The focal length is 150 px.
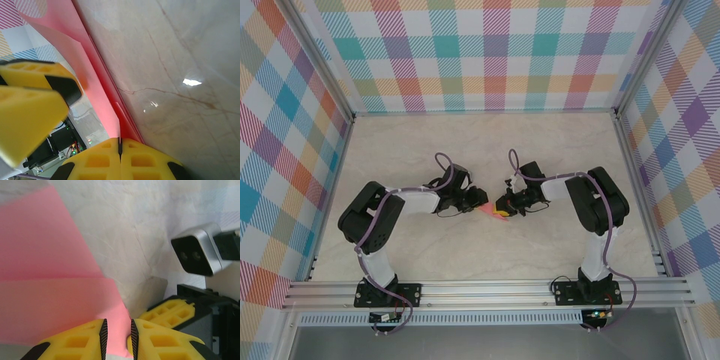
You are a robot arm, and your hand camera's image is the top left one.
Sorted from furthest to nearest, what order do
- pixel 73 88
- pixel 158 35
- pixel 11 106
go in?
pixel 73 88
pixel 11 106
pixel 158 35

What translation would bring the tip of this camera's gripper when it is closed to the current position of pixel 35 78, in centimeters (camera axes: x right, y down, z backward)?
(-5.8, -4.4, -0.8)

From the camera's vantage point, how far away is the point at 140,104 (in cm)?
7.0

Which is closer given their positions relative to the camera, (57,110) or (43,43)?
(57,110)

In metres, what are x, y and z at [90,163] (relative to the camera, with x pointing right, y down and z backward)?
(-0.013, 0.035, -0.070)

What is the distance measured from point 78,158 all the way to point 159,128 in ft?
0.128

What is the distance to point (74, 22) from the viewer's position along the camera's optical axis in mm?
92

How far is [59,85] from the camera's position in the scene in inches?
3.93

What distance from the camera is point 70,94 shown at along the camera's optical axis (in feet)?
0.330

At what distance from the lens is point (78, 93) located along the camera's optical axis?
0.102 metres

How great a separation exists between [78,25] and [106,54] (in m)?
0.029

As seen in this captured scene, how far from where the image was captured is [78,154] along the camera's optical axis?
0.070 metres

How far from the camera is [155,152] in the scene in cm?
7.0

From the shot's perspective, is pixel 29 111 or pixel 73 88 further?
pixel 73 88

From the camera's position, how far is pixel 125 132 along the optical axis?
91 mm

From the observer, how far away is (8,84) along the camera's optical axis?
4.27 inches

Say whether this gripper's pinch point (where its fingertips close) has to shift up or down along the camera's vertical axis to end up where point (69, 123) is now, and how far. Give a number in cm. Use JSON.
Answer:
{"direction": "down", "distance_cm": 7.3}

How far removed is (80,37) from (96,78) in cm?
2.7

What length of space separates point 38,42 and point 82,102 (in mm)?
232

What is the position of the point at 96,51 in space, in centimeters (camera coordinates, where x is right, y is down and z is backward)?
(-1.3, -2.3, -8.5)

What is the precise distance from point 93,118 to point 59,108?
91mm

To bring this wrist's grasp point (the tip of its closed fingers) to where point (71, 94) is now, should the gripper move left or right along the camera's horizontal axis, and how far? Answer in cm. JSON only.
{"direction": "left", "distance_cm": 3.4}

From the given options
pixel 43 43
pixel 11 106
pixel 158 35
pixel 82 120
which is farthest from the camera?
pixel 43 43

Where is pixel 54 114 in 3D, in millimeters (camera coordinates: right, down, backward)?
(-35, 13, -79)

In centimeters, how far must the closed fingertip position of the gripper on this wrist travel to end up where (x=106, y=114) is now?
2.6

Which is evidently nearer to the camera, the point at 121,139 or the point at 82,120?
the point at 121,139

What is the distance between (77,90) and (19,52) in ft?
1.931
